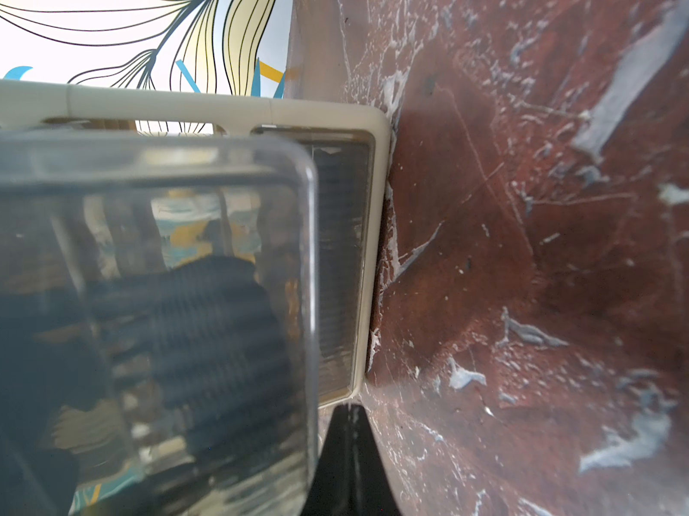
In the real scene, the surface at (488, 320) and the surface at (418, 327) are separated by 52 millimeters, point to point.
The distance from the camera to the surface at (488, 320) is 117 millimeters.
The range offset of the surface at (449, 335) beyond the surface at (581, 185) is 59 millimeters.
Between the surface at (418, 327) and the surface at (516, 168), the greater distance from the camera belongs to the surface at (418, 327).
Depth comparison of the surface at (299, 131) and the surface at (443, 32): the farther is the surface at (299, 131).
